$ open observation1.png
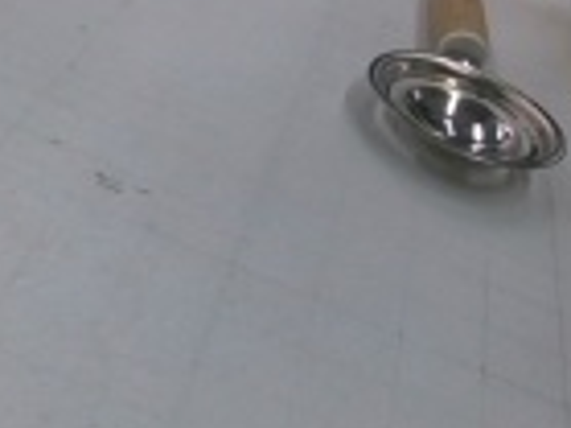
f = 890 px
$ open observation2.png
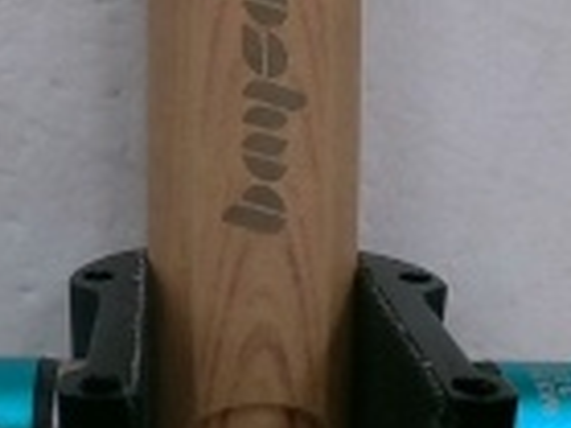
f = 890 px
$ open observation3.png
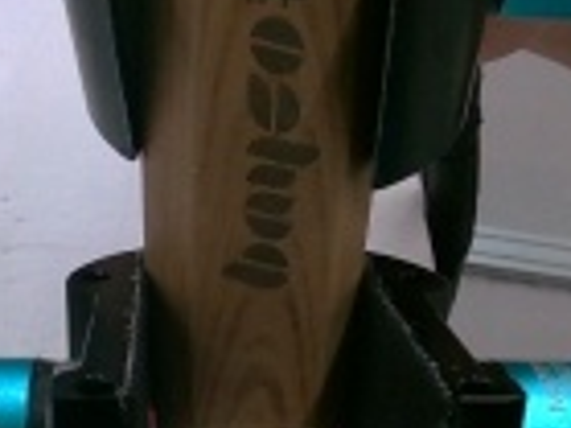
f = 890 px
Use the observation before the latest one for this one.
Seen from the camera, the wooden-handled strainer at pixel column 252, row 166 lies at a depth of 8.5cm.
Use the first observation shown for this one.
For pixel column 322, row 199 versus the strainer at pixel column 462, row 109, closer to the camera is pixel column 322, row 199.
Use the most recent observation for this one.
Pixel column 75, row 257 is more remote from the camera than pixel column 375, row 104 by 23.8cm.
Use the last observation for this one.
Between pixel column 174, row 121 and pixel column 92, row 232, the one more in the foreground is pixel column 174, row 121.
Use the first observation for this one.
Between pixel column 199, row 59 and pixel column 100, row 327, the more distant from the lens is pixel column 199, row 59.
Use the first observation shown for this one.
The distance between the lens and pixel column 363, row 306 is 24.6cm.
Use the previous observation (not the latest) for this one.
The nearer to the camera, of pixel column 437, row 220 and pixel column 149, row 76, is pixel column 149, row 76.
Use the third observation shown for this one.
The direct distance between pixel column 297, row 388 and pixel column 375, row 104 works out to 2.9cm.
